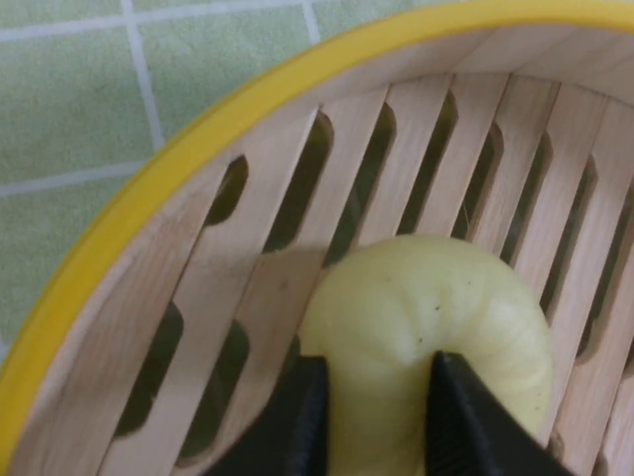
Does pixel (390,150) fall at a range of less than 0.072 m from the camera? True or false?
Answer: false
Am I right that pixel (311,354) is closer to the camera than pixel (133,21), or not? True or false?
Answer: true
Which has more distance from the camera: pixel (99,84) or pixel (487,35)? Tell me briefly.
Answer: Of pixel (487,35) and pixel (99,84), the one farther from the camera is pixel (99,84).
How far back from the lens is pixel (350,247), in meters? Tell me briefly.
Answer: The z-distance from the camera to pixel (350,247) is 0.142 m.
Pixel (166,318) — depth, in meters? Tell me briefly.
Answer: Looking through the camera, pixel (166,318) is about 0.130 m away.
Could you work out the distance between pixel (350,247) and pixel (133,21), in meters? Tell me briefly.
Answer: The distance of pixel (350,247) from pixel (133,21) is about 0.087 m.
